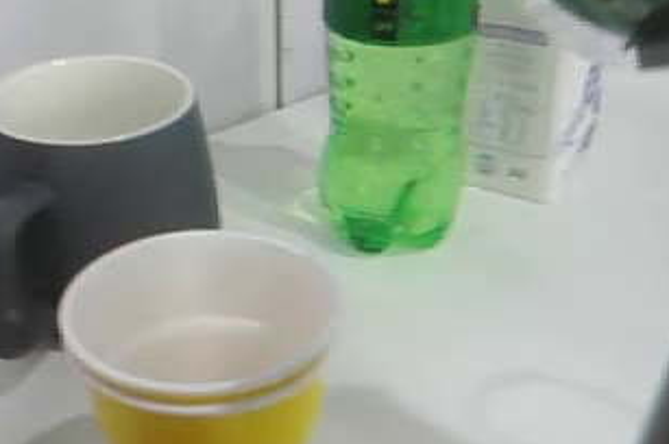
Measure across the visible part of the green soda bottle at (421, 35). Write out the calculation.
Real size ≈ 5.5 cm
Opposite edges: (328, 34), (472, 37)
Size in pixels = √((472 − 328)² + (37 − 34)²) = 144 px
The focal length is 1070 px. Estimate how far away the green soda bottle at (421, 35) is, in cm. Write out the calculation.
Distance = focal length × real size / size in pixels = 1070 × 5.5 / 144 = 40.9 cm
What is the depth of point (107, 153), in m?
0.360
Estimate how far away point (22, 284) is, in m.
0.359
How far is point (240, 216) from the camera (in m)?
0.488
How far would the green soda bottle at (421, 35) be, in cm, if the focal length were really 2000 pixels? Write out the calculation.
Distance = focal length × real size / size in pixels = 2000 × 5.5 / 144 = 76.4 cm
